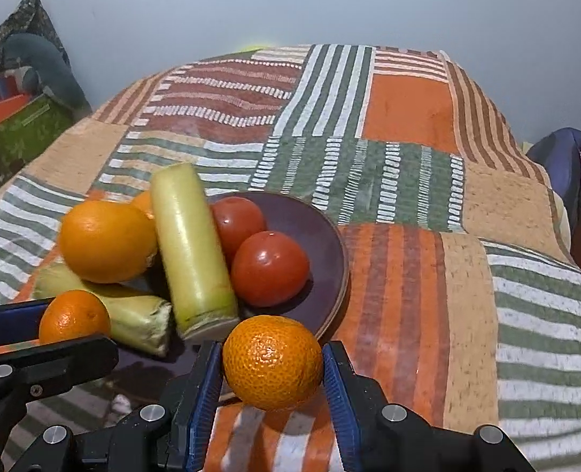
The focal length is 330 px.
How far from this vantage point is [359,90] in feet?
1.370

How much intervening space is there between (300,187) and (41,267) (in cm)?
29.0

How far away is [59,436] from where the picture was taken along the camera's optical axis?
0.054 metres

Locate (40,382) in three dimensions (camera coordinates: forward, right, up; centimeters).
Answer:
(7.7, -8.1, -4.6)

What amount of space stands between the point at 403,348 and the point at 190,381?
5.02 inches

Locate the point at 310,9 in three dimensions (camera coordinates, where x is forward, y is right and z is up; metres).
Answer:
(0.973, 0.083, 0.809)

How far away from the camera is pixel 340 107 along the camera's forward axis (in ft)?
1.304

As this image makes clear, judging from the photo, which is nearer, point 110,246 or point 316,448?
point 316,448

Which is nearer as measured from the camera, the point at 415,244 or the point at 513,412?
the point at 513,412

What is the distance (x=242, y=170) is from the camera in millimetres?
363

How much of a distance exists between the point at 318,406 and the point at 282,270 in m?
0.077

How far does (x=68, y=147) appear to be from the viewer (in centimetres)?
37.5

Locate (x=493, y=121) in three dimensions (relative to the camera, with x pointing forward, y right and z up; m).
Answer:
(0.401, 0.300, 0.176)

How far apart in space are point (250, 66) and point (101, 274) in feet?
1.376

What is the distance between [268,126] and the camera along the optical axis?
39.0 cm

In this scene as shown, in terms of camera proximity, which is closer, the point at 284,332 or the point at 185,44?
the point at 284,332

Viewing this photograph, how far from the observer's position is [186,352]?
0.184 meters

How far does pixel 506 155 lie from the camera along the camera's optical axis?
346 millimetres

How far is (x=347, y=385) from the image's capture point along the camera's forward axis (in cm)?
8.7

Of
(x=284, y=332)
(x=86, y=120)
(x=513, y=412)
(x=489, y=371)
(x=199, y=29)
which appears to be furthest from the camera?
(x=199, y=29)

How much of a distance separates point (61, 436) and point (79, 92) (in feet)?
5.374

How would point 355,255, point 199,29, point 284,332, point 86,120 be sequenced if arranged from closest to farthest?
point 284,332 < point 355,255 < point 86,120 < point 199,29
